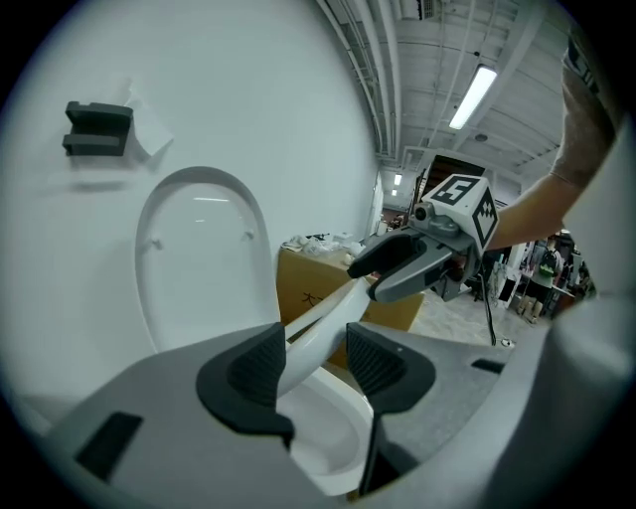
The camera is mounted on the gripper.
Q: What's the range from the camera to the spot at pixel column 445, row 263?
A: 137 mm from the camera.
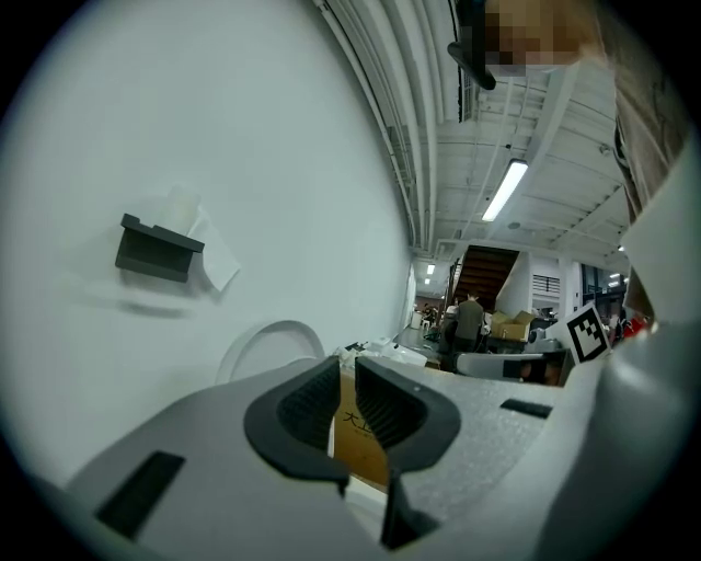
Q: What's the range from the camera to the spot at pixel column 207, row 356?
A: 355 mm from the camera.
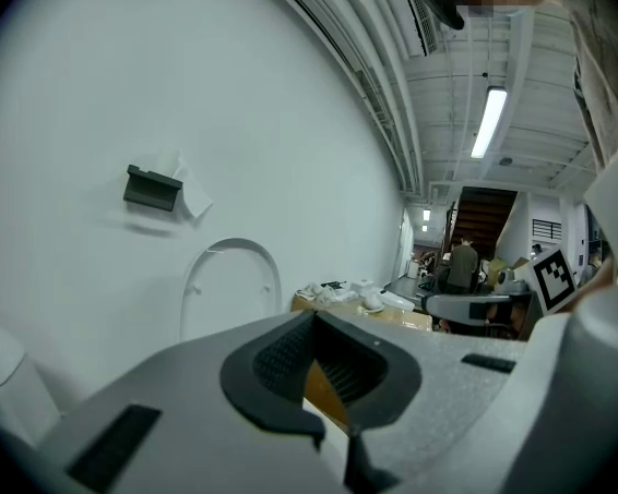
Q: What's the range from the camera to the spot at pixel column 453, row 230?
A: 3481 mm from the camera.
